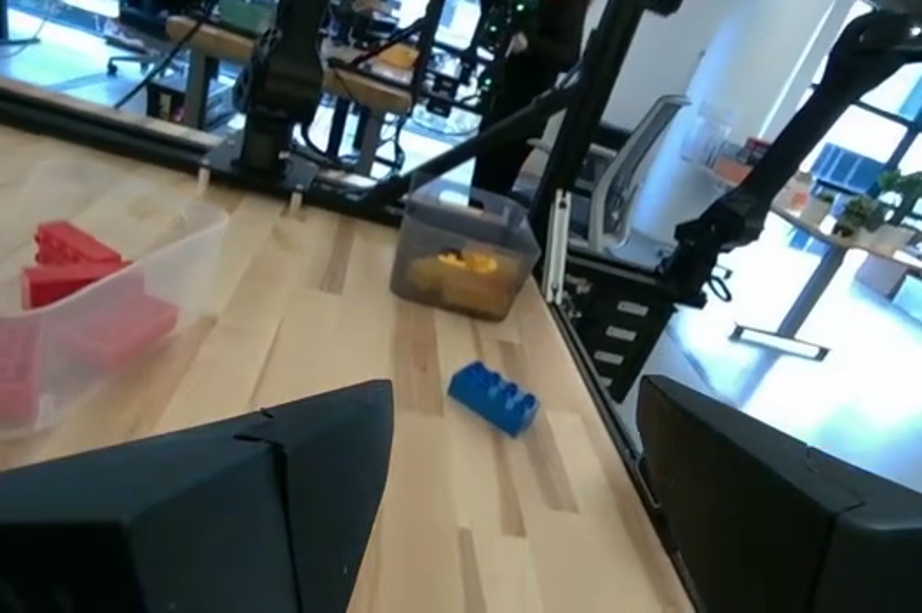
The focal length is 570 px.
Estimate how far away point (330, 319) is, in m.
0.485
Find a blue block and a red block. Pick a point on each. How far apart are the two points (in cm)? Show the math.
Blue block: at (490, 396), depth ≈ 43.0 cm
Red block: at (68, 246), depth ≈ 39.3 cm
Gap in the image plane ≈ 31.8 cm
Depth gap = 43.0 − 39.3 = 3.7 cm
Total distance = √(gap in the image plane² + depth gap²) = √(31.8² + 3.7²) = 32.0 cm
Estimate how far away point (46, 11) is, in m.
3.851
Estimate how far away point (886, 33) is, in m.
0.661
